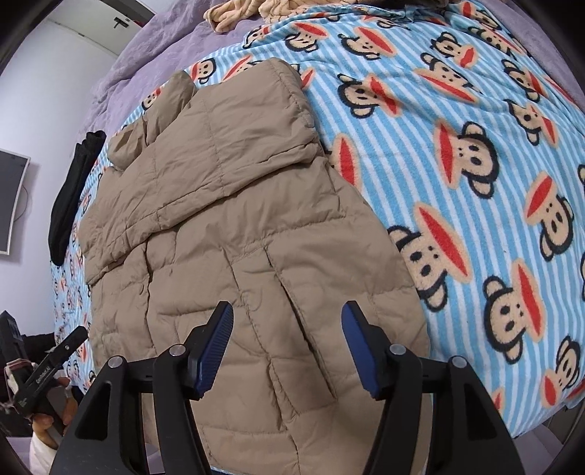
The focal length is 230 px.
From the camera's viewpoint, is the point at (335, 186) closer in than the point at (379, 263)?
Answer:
no
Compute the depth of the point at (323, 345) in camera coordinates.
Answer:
15.7cm
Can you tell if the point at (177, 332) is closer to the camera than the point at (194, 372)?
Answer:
no
